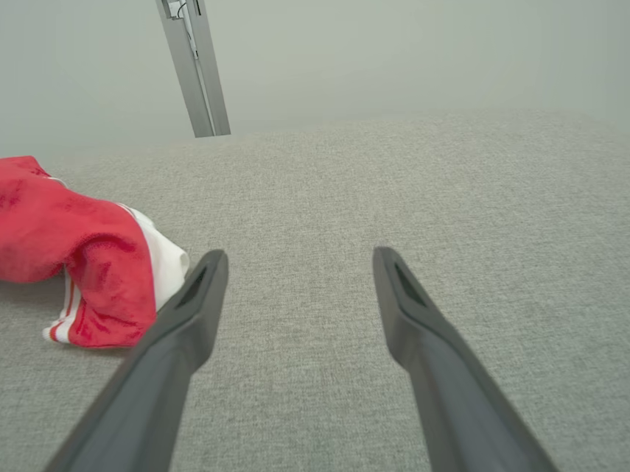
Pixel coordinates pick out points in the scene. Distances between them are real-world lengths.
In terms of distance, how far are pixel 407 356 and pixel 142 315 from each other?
0.147m

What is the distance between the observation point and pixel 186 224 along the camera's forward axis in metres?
0.272

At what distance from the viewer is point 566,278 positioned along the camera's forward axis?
0.731 feet

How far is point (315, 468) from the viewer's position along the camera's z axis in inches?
6.03

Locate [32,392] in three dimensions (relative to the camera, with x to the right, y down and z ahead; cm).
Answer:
(-14.6, 8.1, 17.6)

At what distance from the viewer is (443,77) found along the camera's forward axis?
0.698 meters

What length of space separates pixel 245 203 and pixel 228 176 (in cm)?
5.5

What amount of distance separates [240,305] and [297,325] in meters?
0.036

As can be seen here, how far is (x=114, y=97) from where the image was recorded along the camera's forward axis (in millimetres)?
673

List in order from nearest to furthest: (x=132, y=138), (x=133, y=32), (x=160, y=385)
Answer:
1. (x=160, y=385)
2. (x=133, y=32)
3. (x=132, y=138)

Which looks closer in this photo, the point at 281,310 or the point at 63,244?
the point at 63,244

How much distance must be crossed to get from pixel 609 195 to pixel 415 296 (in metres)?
0.283

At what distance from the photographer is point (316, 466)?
15.4cm

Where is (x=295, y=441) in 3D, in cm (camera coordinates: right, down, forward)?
(-0.9, 9.0, 16.0)

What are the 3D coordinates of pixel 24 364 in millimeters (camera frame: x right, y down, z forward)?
(-160, 71, 187)

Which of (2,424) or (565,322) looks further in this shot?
(565,322)

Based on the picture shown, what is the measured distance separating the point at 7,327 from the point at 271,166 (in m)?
0.234

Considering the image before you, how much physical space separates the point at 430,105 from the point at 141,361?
762 millimetres

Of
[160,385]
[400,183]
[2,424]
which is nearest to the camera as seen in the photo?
[160,385]

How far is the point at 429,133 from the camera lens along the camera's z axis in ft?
1.284

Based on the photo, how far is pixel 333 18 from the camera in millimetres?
623

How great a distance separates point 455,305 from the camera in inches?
8.27

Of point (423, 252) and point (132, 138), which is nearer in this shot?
point (423, 252)
